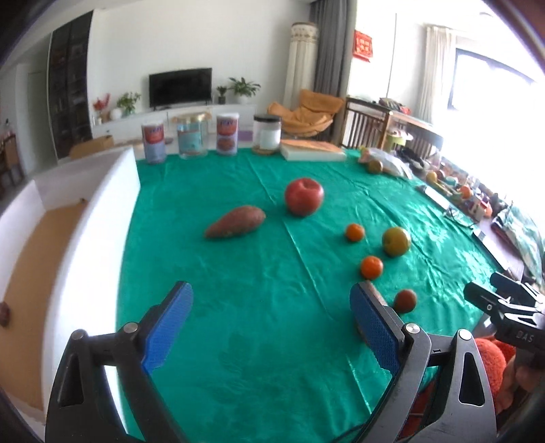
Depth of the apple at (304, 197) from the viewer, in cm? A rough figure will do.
around 34 cm
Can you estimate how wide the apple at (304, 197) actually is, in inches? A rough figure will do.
around 3 in
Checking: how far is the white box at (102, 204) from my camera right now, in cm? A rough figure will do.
around 20 cm
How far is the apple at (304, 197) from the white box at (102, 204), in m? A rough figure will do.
around 0.30 m
